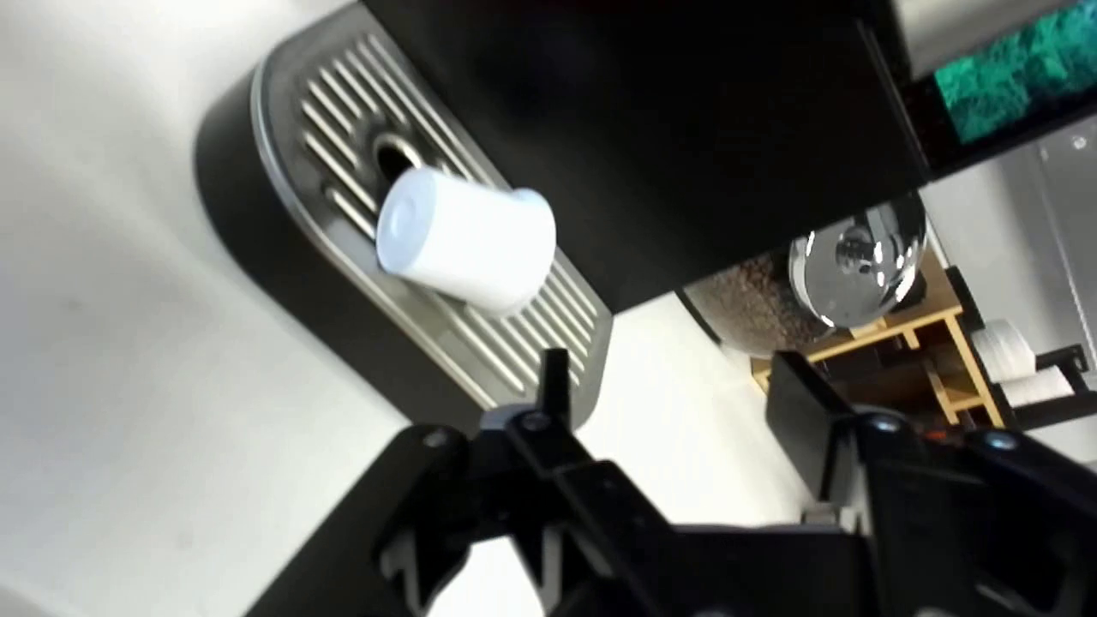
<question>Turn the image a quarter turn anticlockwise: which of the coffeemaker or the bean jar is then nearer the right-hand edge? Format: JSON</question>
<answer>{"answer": "the bean jar"}</answer>
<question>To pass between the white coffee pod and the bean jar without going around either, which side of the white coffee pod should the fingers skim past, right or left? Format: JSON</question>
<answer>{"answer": "right"}</answer>
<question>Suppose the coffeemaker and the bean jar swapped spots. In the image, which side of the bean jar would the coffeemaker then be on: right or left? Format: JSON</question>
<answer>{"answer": "right"}</answer>
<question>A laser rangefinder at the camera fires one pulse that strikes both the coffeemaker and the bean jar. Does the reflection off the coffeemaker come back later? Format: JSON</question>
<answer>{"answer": "no"}</answer>
